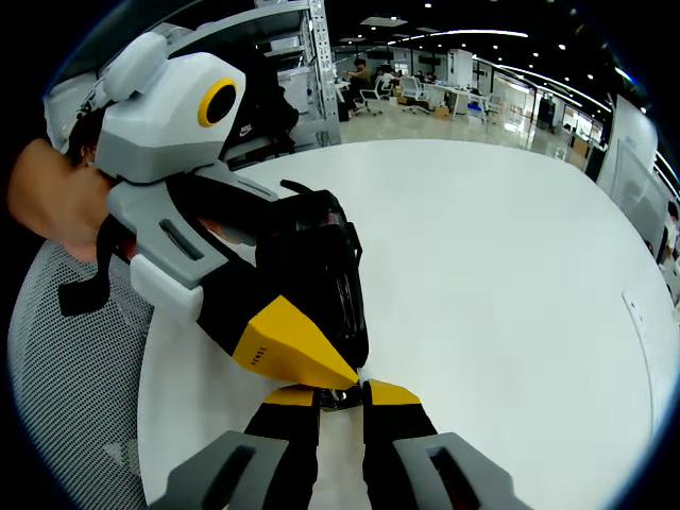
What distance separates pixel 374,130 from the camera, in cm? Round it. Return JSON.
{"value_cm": 249}
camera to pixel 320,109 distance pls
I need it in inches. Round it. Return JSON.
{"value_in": 37}
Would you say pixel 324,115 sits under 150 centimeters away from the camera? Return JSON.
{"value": true}
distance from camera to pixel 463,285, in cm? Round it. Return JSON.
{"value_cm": 16}
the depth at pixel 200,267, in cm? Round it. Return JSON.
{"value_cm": 8}
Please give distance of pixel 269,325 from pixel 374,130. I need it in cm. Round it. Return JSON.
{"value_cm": 305}
